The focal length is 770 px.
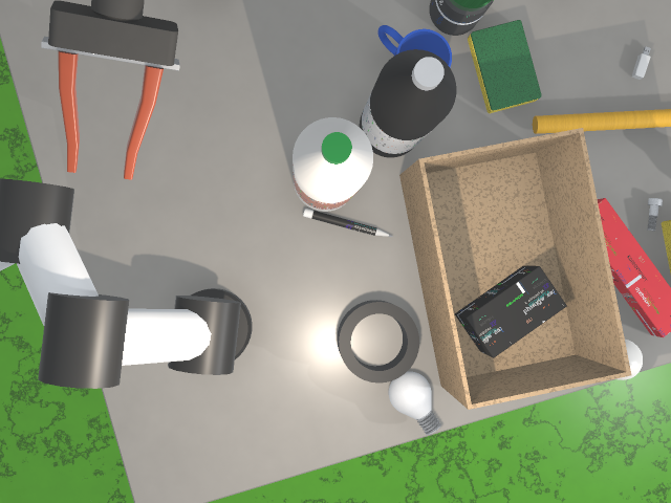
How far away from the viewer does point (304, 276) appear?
106.5 cm

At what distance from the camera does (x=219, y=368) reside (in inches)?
36.11

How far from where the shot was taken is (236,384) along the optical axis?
1.059 m

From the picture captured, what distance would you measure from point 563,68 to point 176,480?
787 mm

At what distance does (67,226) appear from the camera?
0.838m

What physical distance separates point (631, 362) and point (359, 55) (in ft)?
1.832

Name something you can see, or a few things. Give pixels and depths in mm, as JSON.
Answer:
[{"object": "box", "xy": [511, 310], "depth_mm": 1000}, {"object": "marker", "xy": [344, 222], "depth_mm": 1057}, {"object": "bottle", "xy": [330, 162], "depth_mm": 770}]

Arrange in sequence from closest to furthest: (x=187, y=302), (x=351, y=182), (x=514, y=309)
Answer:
1. (x=351, y=182)
2. (x=187, y=302)
3. (x=514, y=309)

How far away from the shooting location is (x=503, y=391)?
0.939 metres

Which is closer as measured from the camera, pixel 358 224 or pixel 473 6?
pixel 473 6

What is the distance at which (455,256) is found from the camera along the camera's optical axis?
1.073 m

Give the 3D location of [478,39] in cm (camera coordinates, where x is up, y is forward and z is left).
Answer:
(29.1, 105.4, -19.6)

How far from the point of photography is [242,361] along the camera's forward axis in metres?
1.059

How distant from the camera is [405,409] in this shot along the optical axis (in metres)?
1.020

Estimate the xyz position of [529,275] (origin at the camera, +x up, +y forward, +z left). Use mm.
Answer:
(-31, 1002, -253)

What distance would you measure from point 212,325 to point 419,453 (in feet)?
3.201

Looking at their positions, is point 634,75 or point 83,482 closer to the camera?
point 634,75

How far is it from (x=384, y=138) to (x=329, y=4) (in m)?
0.249
